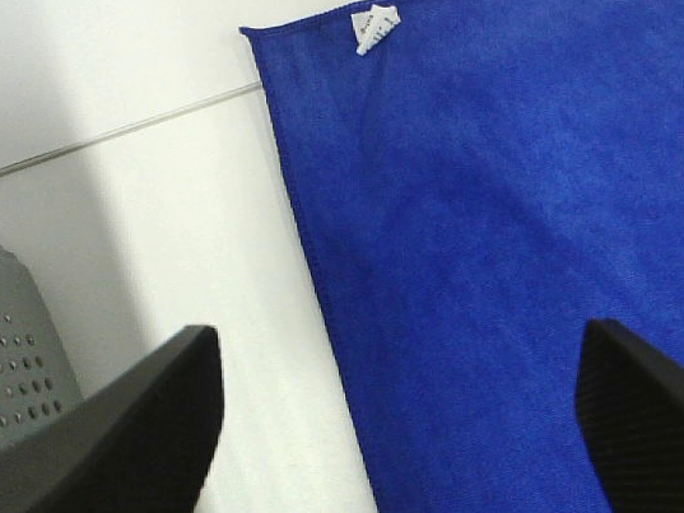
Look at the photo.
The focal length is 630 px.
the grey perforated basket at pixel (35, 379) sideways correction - left 14.4 centimeters
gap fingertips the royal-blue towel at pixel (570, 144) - 24.5 centimeters
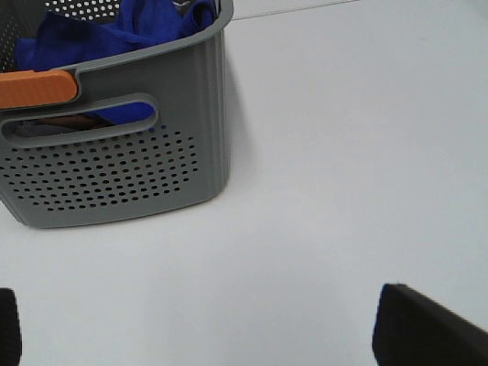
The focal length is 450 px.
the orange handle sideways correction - left 12.2 centimeters
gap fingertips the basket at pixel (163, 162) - 29.0 centimeters
